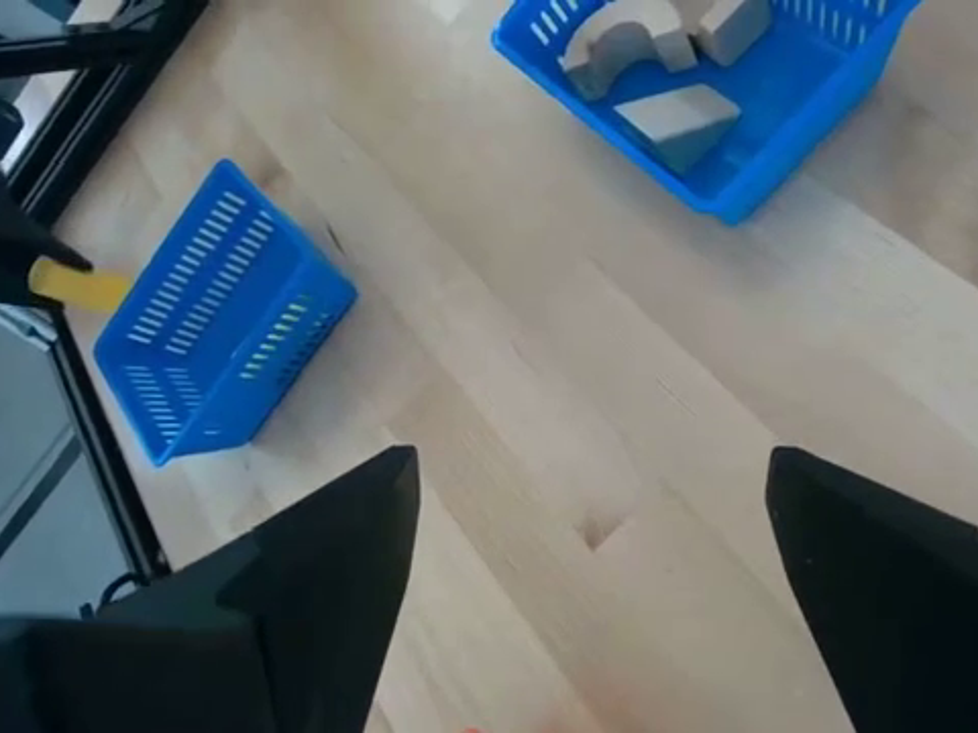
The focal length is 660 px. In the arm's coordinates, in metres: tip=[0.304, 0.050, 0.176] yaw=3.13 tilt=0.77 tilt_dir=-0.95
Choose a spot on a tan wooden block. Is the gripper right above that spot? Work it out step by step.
Tan wooden block: at (620, 37)
Going straight down, the gripper lands at: (795, 507)
Offset right in the image: about -0.056 m
Offset up in the image: about 0.218 m
Image right, in the arm's axes = (cos(yaw), sin(yaw)) = (cos(3.13), sin(3.13)) = (-1.000, 0.012)
Image up, in the arm's axes = (-sin(yaw), cos(yaw)) = (-0.012, -1.000)
Move = offset right * image right + offset up * image up = -0.056 * (-1.000, 0.012) + 0.218 * (-0.012, -1.000) = (0.053, -0.219) m
Goal = tip + move = (0.304, 0.050) + (0.053, -0.219) = (0.357, -0.169) m
Length of the move = sqrt(0.053^2 + (-0.219)^2) = 0.225 m
Lined up (within 0.02 m)? 0.225 >= 0.02, so no
